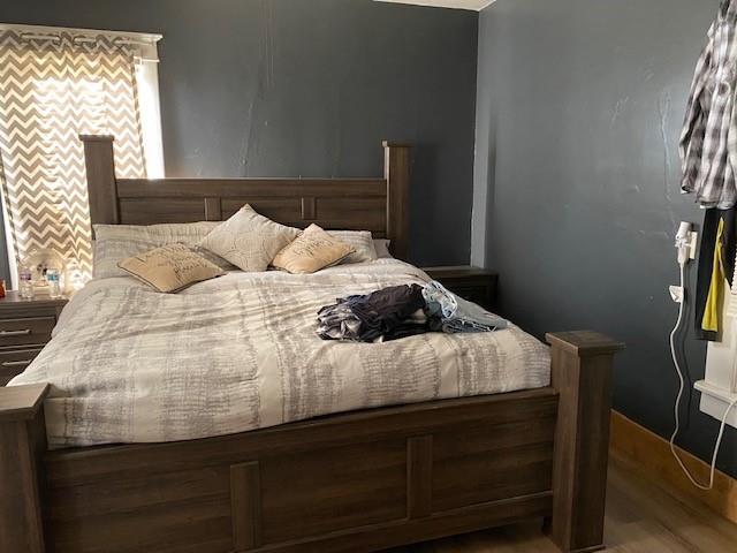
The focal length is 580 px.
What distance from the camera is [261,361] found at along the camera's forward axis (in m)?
1.86

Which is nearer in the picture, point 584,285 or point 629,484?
point 629,484

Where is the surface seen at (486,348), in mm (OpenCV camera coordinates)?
(417, 254, 2061)

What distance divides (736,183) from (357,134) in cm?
254

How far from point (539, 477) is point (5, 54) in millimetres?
3654

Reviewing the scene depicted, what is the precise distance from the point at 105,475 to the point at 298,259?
1.83 metres

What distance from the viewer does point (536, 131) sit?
11.6 ft

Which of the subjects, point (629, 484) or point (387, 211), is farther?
point (387, 211)

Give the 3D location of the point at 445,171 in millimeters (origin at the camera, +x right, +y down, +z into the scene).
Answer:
(568, -781, 4320)

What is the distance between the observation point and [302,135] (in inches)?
157

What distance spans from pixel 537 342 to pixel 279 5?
2.89m

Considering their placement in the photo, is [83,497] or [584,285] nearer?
[83,497]

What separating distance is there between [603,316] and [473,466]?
1.36 metres

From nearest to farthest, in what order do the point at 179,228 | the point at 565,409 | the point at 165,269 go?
1. the point at 565,409
2. the point at 165,269
3. the point at 179,228

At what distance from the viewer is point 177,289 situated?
2910mm

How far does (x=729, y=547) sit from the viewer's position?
2129 millimetres

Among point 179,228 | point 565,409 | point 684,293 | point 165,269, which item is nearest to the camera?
point 565,409

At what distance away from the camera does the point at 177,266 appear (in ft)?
9.85

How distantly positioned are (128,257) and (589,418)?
8.08 feet

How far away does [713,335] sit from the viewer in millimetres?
2293

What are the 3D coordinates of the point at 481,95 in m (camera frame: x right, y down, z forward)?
(0.82, -1.31, 4.22)

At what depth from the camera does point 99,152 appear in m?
3.48

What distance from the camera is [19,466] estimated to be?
4.99 feet
